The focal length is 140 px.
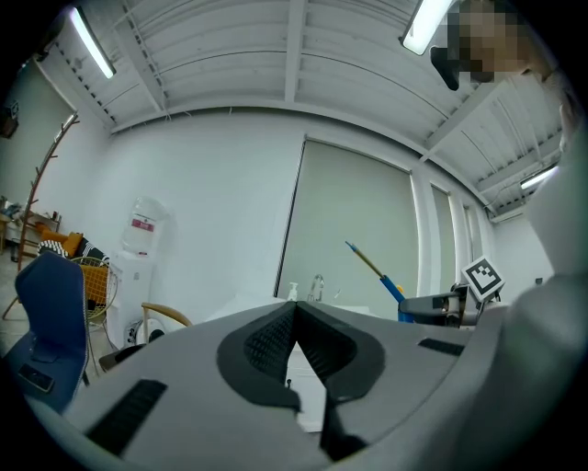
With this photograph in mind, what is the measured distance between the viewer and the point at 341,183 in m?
1.348

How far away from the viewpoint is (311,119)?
133.2 cm

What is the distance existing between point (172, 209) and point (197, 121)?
48.12 inches

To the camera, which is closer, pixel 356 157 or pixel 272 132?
pixel 272 132

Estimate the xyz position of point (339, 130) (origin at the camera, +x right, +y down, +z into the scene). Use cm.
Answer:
(51.5, -121.8, 132.6)

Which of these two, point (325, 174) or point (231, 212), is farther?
point (325, 174)

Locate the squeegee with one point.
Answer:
[376,269]

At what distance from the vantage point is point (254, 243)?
0.998 metres

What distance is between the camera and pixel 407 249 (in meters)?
1.279

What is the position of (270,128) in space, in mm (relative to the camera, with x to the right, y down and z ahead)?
(-256, -1149, 1250)

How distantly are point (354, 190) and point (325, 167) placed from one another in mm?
387

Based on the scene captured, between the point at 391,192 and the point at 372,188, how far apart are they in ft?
0.923

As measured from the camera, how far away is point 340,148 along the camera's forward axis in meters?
1.455

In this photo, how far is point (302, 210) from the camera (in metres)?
1.246

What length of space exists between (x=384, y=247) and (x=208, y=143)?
211.6cm

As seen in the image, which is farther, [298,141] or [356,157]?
[356,157]

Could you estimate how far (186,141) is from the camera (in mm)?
1158

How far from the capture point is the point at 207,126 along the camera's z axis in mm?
1217
